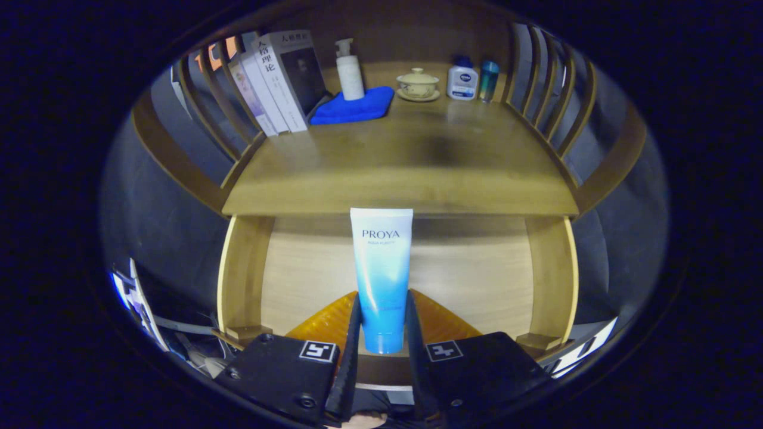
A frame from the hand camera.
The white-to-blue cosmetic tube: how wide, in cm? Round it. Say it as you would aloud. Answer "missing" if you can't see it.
Three centimetres
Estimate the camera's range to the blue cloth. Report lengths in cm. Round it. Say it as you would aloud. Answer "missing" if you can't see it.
Twenty-nine centimetres
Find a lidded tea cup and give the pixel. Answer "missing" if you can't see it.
[417, 83]
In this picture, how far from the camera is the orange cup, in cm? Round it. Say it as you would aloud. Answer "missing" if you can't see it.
missing
